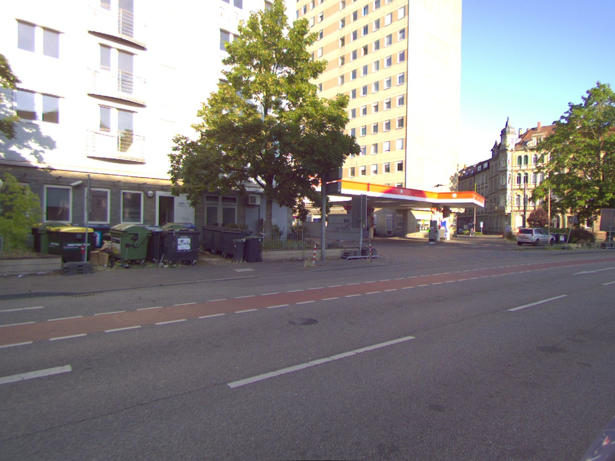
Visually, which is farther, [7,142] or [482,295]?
[7,142]

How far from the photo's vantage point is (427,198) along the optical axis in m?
33.1

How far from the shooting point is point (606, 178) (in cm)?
4061

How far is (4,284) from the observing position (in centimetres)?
1012

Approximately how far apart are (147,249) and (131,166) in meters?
6.55

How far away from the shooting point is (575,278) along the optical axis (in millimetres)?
11815

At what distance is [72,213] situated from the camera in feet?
57.7

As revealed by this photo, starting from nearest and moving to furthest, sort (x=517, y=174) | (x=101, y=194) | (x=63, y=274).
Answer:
(x=63, y=274) → (x=101, y=194) → (x=517, y=174)

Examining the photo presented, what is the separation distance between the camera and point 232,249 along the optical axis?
16.7 meters

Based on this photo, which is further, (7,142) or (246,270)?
(7,142)

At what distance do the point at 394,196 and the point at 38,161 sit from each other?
23.5m

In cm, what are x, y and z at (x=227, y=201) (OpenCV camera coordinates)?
(-466, -164, 2252)

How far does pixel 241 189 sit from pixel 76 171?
24.4 feet

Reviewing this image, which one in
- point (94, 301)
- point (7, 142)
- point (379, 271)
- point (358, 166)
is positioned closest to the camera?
point (94, 301)

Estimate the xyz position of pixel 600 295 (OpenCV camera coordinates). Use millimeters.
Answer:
(6796, 1454, 8619)

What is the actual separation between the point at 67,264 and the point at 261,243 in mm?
7185

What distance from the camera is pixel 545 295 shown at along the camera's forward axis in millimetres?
8694

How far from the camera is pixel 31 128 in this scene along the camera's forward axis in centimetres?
1657

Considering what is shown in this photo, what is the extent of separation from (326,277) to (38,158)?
44.9ft

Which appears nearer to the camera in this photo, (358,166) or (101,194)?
(101,194)

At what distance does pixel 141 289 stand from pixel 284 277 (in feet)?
14.1

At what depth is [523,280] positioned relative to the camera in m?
11.3

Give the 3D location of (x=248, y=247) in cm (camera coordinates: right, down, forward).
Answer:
(-248, 68, 1614)
